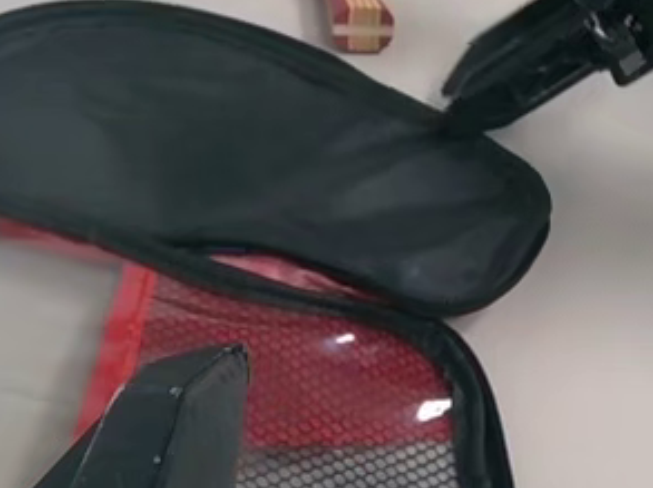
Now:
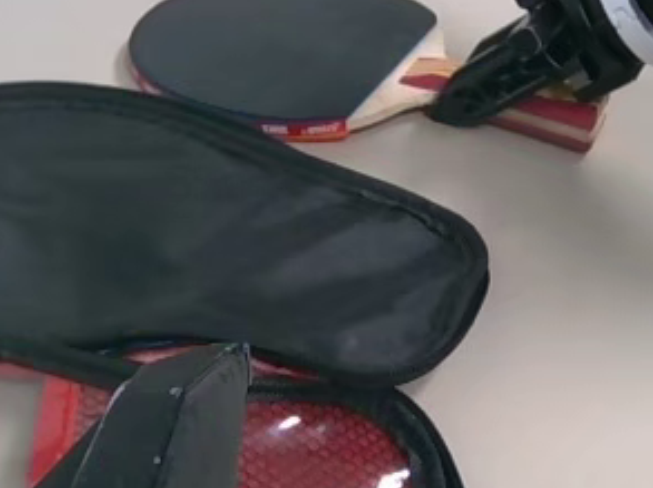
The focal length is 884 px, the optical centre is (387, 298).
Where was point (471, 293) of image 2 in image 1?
[531, 239]
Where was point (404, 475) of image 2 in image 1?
[445, 405]
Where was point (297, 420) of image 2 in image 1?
[352, 337]
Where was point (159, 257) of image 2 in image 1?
[238, 174]
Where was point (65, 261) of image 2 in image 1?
[151, 166]
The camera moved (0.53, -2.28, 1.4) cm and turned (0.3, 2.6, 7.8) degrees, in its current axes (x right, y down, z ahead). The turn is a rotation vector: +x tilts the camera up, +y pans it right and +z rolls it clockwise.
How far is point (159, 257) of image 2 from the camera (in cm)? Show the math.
Match in image 1: (238, 174)
Lens distortion: small
Corrected for the turn = (238, 174) rotated by (-0.3, -2.6, -7.8) degrees = (181, 202)
Parallax in y = 202 - 257 = -55 px
Pixels from centre = 202 - 298 = -96 px
Depth = (focal length * move down - pixels from centre * move ahead) / parallax = (884 * (-2.28) - (-96) * 1.4) / (-55) = (-2015.52 - (-134.4)) / (-55) = -1881.12 / (-55) = 34.2 cm
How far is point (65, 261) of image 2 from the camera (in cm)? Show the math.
Match in image 1: (151, 166)
Lens distortion: small
Corrected for the turn = (151, 166) rotated by (-0.3, -2.6, -7.8) degrees = (92, 205)
Parallax in y = 205 - 261 = -56 px
Pixels from centre = 205 - 298 = -93 px
Depth = (focal length * move down - pixels from centre * move ahead) / parallax = (884 * (-2.28) - (-93) * 1.4) / (-56) = (-2015.52 - (-130.2)) / (-56) = -1885.32 / (-56) = 33.7 cm
